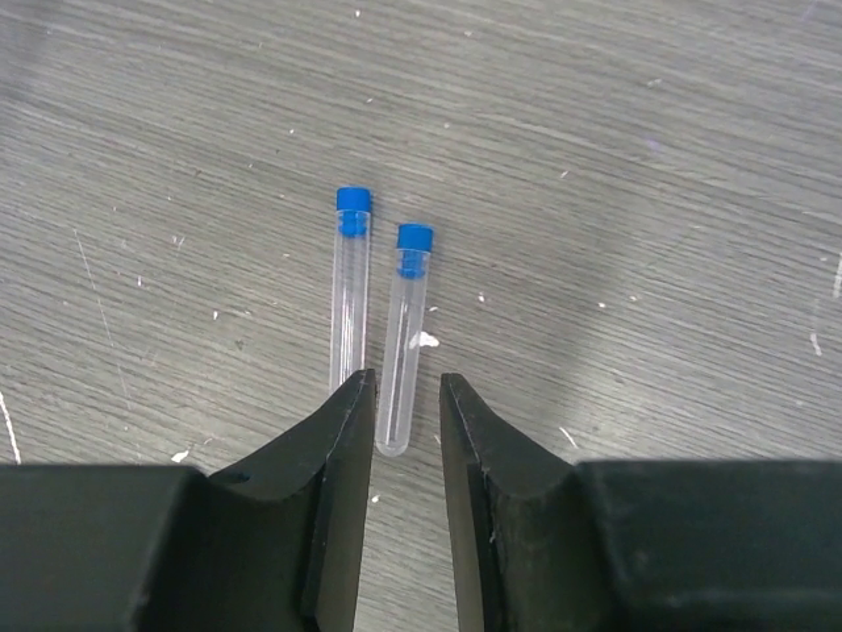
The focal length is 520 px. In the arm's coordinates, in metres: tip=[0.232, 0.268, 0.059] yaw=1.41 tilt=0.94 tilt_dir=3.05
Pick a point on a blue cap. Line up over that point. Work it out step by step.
Blue cap: at (351, 198)
Going straight down, the gripper lands at: (419, 377)
Gap right in the image ~ -0.024 m
Gap up in the image ~ 0.065 m
Image right, in the arm's axes = (cos(yaw), sin(yaw)) = (cos(1.41), sin(1.41)) = (0.160, 0.987)
Image up, in the arm's axes = (-sin(yaw), cos(yaw)) = (-0.987, 0.160)
Move = gap right * image right + gap up * image up = -0.024 * (0.160, 0.987) + 0.065 * (-0.987, 0.160) = (-0.068, -0.013) m
Goal = tip + move = (0.232, 0.268) + (-0.068, -0.013) = (0.164, 0.255) m
Length of the move = sqrt((-0.068)**2 + (-0.013)**2) = 0.069 m
Lined up before moving (within 0.02 m)? 0.069 >= 0.02, so no
